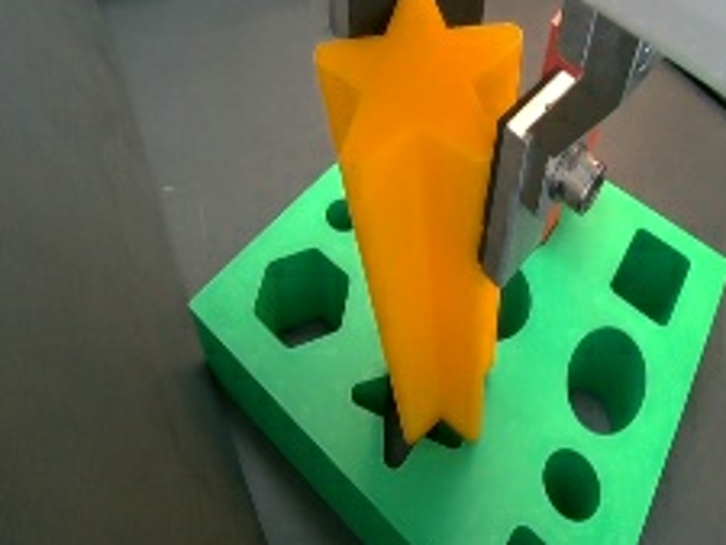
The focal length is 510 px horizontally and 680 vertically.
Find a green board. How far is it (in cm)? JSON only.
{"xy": [521, 543], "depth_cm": 23.4}
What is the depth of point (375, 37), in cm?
13.3
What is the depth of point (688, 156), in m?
0.445
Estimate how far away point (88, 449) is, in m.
0.209
